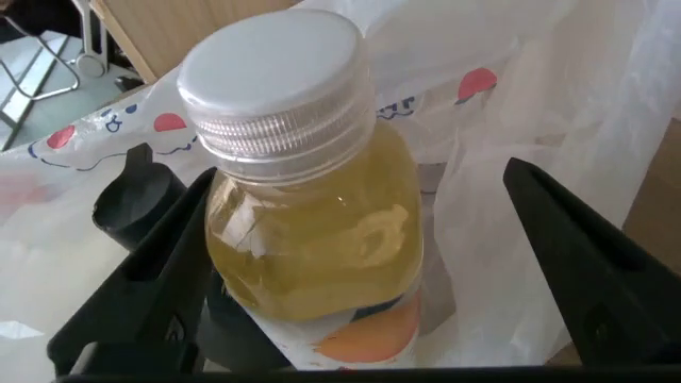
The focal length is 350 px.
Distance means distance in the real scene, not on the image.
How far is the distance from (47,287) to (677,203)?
1.172 feet

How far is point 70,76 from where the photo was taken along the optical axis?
2.226m

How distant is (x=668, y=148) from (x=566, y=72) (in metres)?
0.160

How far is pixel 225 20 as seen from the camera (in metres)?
0.491

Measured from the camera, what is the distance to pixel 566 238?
0.086 metres

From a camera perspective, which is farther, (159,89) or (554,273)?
(159,89)

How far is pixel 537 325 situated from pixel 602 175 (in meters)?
0.057

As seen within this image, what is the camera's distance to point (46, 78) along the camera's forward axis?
7.442 ft

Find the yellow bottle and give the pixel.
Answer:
(309, 222)

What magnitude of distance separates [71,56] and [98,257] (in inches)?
114.07

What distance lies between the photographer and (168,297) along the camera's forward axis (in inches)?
3.00

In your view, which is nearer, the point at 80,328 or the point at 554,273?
the point at 80,328

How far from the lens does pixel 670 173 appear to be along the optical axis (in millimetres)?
224

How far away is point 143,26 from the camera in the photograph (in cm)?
48.0

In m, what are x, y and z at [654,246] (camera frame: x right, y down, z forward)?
(0.180, 0.031, 0.196)

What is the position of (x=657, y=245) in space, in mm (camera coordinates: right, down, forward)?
(181, 31, 196)

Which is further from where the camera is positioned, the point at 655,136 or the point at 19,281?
the point at 19,281

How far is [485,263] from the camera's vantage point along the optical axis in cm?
15.5
